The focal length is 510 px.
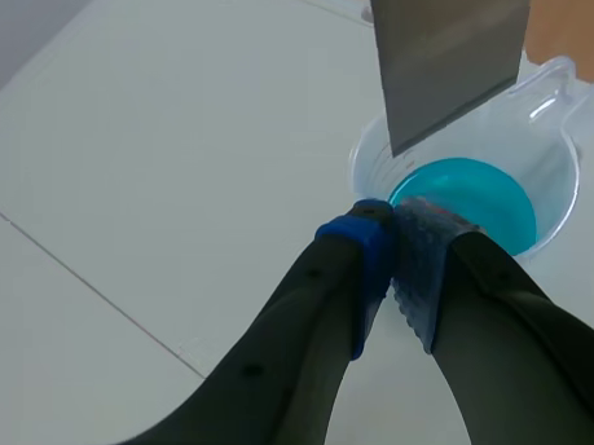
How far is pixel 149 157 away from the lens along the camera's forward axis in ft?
1.19

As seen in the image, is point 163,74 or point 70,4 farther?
point 70,4

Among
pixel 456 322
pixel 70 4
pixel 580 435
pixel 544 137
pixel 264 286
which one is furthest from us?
pixel 70 4

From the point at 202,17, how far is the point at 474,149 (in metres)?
0.26

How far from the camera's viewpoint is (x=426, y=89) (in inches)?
7.61

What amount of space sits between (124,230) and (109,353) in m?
0.08

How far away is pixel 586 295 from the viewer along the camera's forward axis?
0.25m

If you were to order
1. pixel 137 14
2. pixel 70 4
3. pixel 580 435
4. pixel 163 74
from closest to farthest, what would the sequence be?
pixel 580 435, pixel 163 74, pixel 137 14, pixel 70 4

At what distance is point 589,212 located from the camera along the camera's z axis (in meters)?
0.27

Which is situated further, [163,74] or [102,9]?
[102,9]

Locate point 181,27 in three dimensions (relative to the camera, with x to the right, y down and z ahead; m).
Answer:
(-0.091, -0.155, 0.408)

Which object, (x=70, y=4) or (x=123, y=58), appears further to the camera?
(x=70, y=4)

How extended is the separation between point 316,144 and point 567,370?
0.903 feet

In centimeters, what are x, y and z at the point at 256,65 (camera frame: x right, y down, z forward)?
(-2.9, -11.5, 37.2)

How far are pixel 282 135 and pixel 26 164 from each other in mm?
193

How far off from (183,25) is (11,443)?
0.31m

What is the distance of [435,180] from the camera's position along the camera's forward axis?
10.84 inches

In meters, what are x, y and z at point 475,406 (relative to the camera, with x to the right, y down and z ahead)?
(0.033, 0.035, 0.093)

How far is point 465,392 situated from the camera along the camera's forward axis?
0.321 feet

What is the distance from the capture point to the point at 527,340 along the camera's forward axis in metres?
0.07

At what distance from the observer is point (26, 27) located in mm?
547

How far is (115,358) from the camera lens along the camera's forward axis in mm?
305

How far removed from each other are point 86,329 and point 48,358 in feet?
0.09
